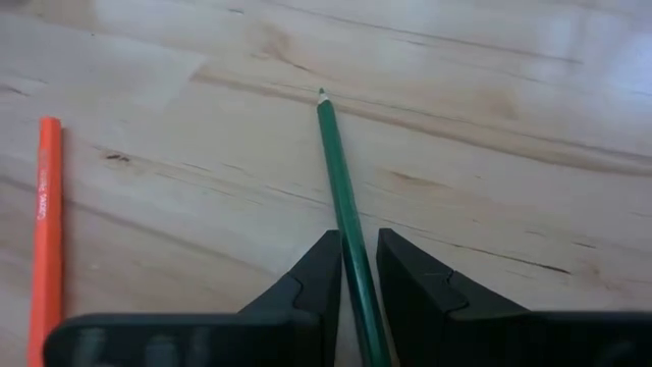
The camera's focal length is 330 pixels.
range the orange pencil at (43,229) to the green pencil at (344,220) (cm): 10.4
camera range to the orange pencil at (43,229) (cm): 11.4
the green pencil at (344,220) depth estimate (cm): 11.1
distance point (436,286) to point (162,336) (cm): 5.1
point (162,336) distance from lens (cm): 3.5
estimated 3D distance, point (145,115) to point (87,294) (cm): 8.0
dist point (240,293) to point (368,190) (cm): 5.6
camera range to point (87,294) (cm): 10.6
